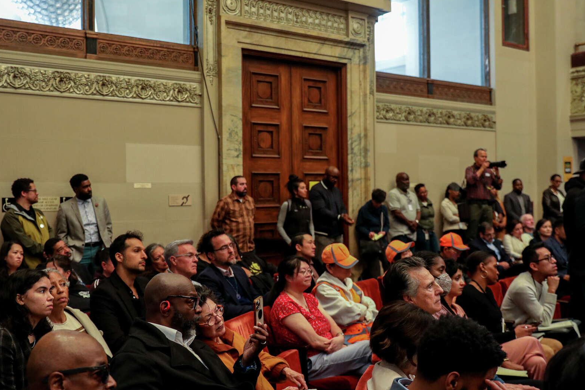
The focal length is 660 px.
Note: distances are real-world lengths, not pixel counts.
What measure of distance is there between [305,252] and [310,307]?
3.59 feet

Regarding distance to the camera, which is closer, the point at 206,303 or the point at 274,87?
the point at 206,303

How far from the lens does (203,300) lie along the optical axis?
119 inches

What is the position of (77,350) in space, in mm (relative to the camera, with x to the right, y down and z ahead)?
(-584, 423, 1788)

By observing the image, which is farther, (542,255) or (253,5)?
(253,5)

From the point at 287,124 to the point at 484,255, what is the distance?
4.66 metres

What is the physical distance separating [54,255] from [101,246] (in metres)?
1.14

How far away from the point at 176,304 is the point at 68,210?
4289 mm

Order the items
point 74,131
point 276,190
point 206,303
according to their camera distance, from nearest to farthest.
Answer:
point 206,303 < point 74,131 < point 276,190

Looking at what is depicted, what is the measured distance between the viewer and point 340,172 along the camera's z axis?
9090mm

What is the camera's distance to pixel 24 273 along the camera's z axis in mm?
3208

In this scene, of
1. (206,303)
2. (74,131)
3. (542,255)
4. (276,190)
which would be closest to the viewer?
(206,303)

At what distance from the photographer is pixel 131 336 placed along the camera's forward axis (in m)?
2.62

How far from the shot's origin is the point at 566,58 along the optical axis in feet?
38.3

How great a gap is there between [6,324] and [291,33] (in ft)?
20.4

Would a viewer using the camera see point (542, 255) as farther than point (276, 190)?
No

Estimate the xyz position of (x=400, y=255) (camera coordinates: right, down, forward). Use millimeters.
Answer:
(972, 546, 5858)

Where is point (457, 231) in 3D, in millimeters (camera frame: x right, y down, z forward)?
(2439, 544, 9678)

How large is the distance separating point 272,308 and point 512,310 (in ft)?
6.00

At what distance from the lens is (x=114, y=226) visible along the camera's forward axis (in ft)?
23.7

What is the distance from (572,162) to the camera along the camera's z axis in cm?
1159

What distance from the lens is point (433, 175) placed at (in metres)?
10.2

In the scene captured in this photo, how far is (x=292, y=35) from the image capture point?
28.0 feet
